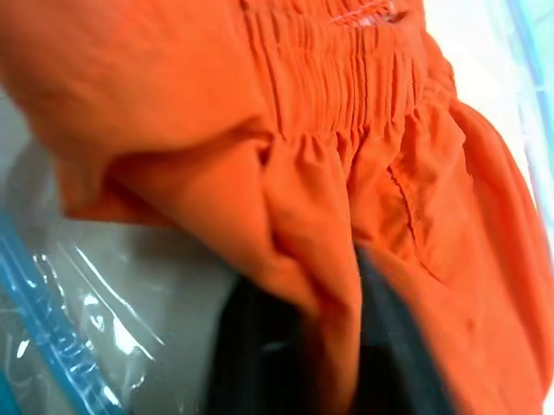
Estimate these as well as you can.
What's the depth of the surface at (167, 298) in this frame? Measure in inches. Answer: 3.3 inches
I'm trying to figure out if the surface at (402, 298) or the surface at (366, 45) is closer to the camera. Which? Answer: the surface at (402, 298)
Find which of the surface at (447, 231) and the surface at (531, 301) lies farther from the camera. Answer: the surface at (531, 301)
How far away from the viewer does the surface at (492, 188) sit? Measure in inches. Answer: 5.6 inches
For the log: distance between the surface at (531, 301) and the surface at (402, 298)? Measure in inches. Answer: 4.6 inches
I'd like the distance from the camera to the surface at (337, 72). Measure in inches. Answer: 3.5 inches
